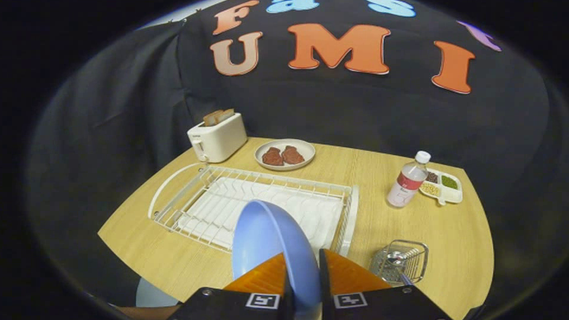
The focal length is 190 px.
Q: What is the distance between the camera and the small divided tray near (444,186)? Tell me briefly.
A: The depth of the small divided tray near (444,186) is 0.457 metres.
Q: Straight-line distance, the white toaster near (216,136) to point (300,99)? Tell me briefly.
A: Going straight from the white toaster near (216,136) to point (300,99) covers 0.343 metres.
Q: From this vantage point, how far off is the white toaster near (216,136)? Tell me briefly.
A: In camera coordinates, the white toaster near (216,136) has a depth of 0.568 metres.
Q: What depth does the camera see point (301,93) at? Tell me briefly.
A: The camera is separated from point (301,93) by 0.679 metres.
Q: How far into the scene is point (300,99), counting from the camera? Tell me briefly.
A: In camera coordinates, point (300,99) has a depth of 0.694 metres.
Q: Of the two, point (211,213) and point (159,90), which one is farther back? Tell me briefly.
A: Of the pair point (211,213) and point (159,90), the one farther out is point (159,90).
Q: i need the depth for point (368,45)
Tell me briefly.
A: The camera is separated from point (368,45) by 0.486 metres.
